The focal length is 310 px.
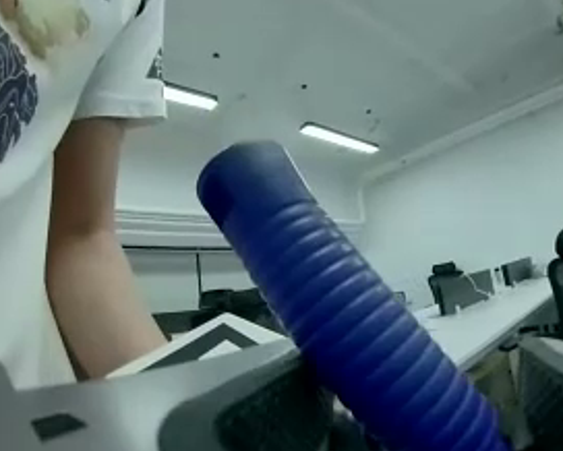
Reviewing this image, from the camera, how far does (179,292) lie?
4.45 meters

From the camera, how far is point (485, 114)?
11.084 ft

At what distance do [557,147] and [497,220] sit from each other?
126.4 cm

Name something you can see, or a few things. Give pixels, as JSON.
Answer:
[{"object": "blue grip", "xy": [377, 350]}]

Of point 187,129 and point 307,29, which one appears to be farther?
point 187,129

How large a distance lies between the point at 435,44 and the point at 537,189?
7.331 ft

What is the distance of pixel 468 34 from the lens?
2599 millimetres

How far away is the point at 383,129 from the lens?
461.0 cm

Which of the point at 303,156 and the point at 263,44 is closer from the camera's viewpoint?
the point at 263,44

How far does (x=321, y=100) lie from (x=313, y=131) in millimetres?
661

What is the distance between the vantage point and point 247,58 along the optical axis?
130.26 inches

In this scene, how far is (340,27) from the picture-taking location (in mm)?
2794

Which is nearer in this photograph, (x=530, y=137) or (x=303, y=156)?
(x=530, y=137)

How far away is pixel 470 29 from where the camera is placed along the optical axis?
2.55 m

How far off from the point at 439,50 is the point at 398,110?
125.9 centimetres

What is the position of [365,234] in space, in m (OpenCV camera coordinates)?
(1.442, 0.183, 5.469)

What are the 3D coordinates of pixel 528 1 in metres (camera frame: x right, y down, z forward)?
(2.266, -2.326, 1.972)

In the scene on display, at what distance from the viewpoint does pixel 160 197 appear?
4.18m
